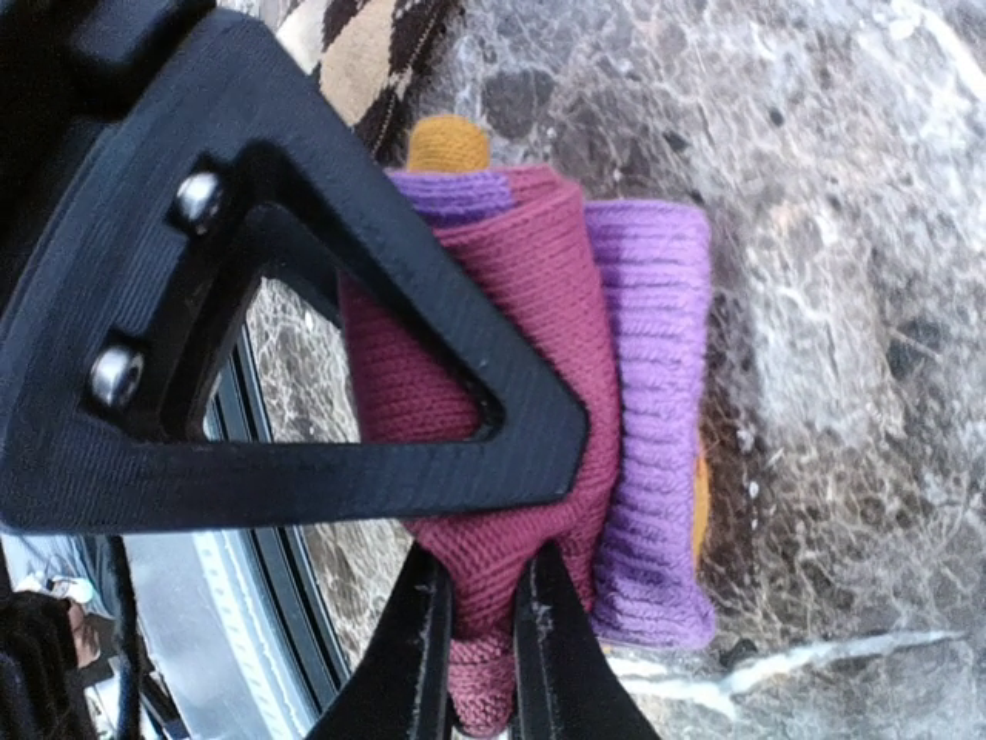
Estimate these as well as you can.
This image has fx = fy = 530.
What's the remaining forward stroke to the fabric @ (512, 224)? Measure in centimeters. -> 1.8 centimeters.
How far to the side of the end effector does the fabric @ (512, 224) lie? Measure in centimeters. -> Right: 0.3 centimeters.
